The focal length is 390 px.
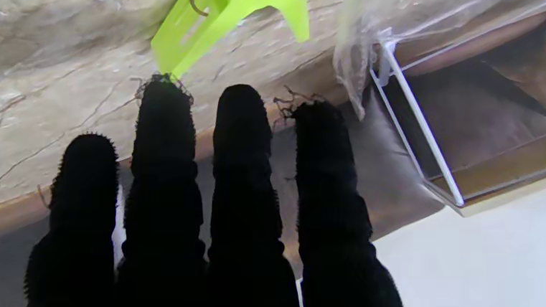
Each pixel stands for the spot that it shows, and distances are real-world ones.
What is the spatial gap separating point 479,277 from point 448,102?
0.913ft

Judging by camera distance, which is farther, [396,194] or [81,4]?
[396,194]

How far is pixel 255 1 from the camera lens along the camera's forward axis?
0.577ft

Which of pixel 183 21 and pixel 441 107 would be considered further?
pixel 441 107

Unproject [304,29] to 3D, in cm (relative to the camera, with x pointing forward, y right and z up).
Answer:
(24.3, 1.9, 7.8)

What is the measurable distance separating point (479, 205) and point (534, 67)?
0.59m

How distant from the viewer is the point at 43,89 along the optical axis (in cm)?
22.0

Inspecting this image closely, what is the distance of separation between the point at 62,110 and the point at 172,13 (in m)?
0.12

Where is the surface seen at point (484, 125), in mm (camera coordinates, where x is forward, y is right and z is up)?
(720, 363, 51)

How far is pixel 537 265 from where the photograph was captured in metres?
0.65

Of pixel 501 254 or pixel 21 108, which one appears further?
pixel 501 254

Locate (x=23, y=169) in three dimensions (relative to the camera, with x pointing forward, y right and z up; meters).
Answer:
(0.349, -0.236, -0.016)

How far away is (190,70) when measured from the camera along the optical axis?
301 millimetres

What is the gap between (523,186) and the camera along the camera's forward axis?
35.9cm

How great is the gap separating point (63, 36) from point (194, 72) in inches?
5.31

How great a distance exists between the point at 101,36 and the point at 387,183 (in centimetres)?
48.7

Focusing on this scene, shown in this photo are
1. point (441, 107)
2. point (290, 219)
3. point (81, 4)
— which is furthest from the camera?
point (441, 107)

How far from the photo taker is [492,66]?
0.77m

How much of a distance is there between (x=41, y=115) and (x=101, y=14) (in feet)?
0.39

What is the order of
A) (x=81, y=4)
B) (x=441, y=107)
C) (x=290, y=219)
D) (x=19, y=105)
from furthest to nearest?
(x=441, y=107), (x=290, y=219), (x=19, y=105), (x=81, y=4)

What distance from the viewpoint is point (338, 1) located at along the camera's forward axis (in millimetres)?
291

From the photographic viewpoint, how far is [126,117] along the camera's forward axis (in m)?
0.34

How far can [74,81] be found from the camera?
0.23m
